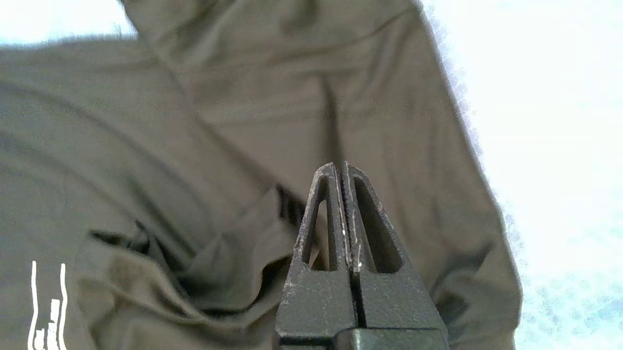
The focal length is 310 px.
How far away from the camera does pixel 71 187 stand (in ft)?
0.765

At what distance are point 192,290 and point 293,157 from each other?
11.1 centimetres

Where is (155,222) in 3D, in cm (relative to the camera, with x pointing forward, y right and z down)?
(22.0, -11.0, 3.3)

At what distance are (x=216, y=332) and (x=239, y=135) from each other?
12.9 cm

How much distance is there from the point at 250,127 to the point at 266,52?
51 millimetres

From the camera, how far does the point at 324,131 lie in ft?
0.644

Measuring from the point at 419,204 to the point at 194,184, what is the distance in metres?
0.151

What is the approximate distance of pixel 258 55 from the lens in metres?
0.210

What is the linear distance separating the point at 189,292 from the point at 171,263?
1.01 inches

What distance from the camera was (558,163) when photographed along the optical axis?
0.182 metres

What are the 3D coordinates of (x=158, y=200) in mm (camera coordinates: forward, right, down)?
(223, -110, 17)

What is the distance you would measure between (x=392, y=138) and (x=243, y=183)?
10.3 centimetres

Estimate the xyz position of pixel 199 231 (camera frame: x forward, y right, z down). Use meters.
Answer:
(0.218, -0.078, 0.038)

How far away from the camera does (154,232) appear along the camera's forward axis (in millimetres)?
219

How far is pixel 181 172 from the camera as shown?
222 millimetres

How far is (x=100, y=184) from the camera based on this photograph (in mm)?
227

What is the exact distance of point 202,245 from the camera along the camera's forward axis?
0.217 metres

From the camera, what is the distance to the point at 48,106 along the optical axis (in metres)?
0.239
